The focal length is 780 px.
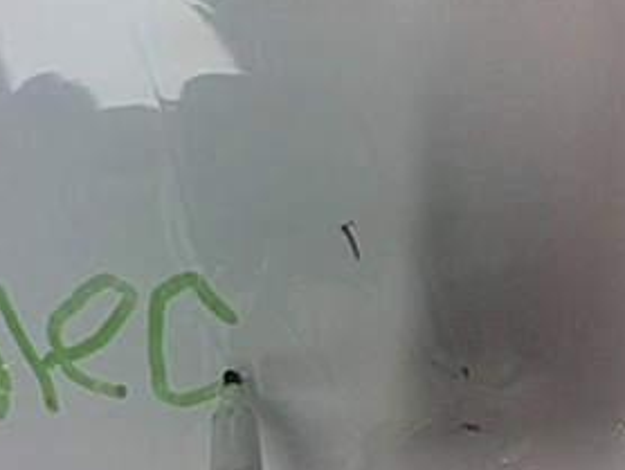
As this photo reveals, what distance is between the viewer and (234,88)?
124 mm

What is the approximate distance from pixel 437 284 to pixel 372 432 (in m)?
0.034

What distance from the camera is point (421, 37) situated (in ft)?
0.393

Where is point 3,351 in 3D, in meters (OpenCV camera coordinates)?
(-0.061, 0.024, 0.145)

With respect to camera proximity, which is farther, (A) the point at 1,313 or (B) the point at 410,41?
(A) the point at 1,313

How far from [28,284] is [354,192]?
2.48 inches

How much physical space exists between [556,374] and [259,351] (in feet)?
0.188

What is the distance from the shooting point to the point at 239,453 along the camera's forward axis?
12.5 centimetres

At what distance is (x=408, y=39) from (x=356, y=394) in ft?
0.220

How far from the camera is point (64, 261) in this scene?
0.137 m

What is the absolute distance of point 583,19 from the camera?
0.118m

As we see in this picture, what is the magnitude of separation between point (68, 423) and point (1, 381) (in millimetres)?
16

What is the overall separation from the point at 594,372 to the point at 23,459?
12.0 cm

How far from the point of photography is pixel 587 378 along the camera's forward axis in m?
0.144

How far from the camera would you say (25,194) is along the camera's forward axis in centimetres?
13.1

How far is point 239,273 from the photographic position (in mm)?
137

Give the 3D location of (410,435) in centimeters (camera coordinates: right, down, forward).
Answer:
(2.0, 4.0, 15.0)

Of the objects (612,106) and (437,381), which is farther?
(437,381)

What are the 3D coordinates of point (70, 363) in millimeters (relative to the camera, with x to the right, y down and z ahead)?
(-47, 25, 145)

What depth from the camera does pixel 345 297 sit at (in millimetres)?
138

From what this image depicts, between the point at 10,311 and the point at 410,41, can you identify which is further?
the point at 10,311
